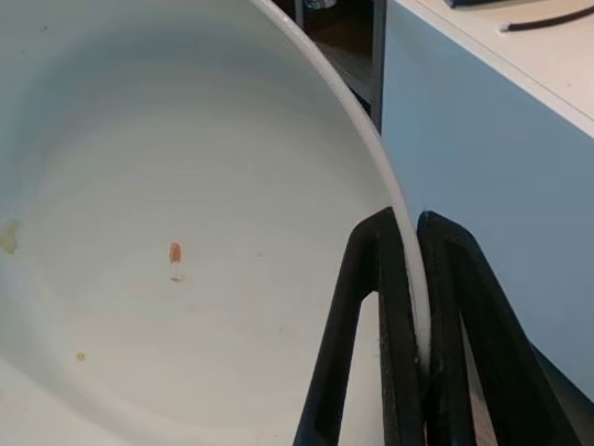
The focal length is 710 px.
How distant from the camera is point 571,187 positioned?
63.5cm

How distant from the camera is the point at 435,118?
782mm

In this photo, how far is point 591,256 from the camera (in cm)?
64.7

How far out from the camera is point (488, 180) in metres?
0.74

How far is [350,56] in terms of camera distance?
952 mm

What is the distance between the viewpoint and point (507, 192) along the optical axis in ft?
2.37

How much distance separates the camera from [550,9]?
2.393 ft

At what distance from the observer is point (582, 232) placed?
0.64 metres

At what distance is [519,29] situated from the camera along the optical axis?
2.303ft
